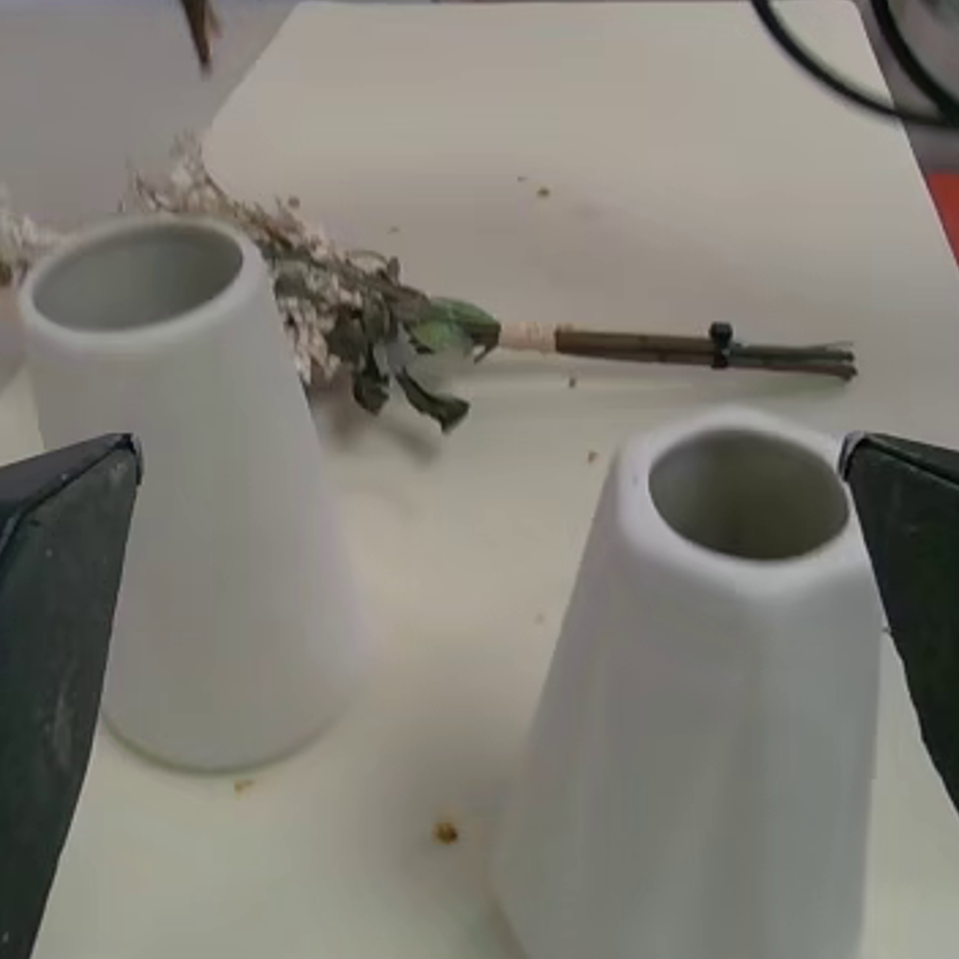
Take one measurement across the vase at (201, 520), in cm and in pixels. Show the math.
Physical size ≈ 14.7 cm
Opposite edges: (133, 218), (256, 762)
Size in pixels = √((256 - 133)² + (762 - 218)²) = 558 px
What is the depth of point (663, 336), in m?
0.41
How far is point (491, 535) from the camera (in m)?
0.35
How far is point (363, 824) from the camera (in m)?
0.28
